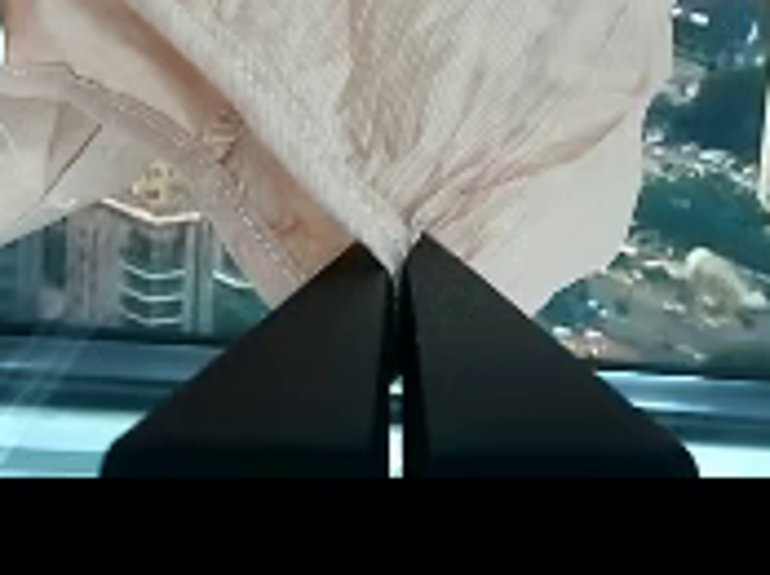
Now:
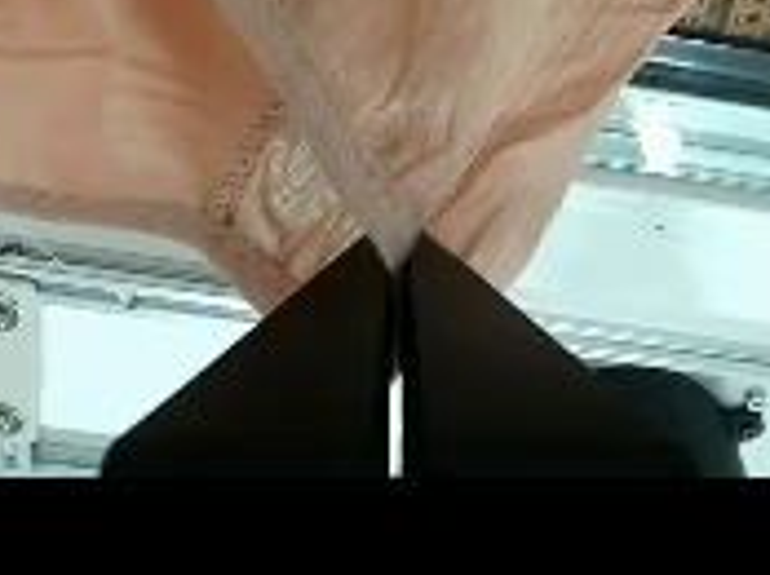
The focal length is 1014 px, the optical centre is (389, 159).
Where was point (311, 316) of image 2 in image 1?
on the gripper
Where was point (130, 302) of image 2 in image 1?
out of view
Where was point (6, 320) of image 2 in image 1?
out of view
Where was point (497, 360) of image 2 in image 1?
on the gripper
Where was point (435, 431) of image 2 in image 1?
on the gripper
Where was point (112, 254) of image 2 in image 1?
out of view
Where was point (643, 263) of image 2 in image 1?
out of view
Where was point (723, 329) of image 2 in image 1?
out of view
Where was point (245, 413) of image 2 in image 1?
on the gripper
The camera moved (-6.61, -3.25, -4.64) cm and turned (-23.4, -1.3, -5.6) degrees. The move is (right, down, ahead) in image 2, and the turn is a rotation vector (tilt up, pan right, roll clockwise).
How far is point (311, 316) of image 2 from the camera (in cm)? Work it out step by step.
Match in image 1: it moves with the camera, so can't triangulate
Depth ≈ 12.7 cm
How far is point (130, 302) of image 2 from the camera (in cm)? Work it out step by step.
Match in image 1: out of view, so can't triangulate
Depth ≈ 47.2 cm
